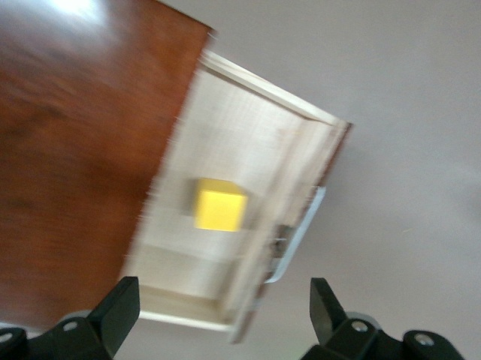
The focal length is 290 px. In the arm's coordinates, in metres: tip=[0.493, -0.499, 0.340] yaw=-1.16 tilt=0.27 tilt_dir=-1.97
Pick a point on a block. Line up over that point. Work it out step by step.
Block: pixel (221, 208)
Spot straight below the gripper: (204, 193)
Offset right in the picture ≈ 0.019 m
Offset up in the picture ≈ -0.020 m
Picture right, in the arm's axes = (cos(yaw), sin(yaw)) = (cos(-1.16), sin(-1.16)) = (0.399, -0.917)
Picture up, in the arm's axes = (-sin(yaw), cos(yaw)) = (0.917, 0.399)
Move = offset right × picture right + offset up × picture up = 0.019 × (0.399, -0.917) + (-0.020) × (0.917, 0.399) = (-0.011, -0.025) m
New position = tip + move = (0.493, -0.499) + (-0.011, -0.025) = (0.482, -0.524) m
Length of the move = √((-0.011)² + (-0.025)²) = 0.027 m
Lined up to begin with (within 0.02 m)? 0.027 ≥ 0.02, so no
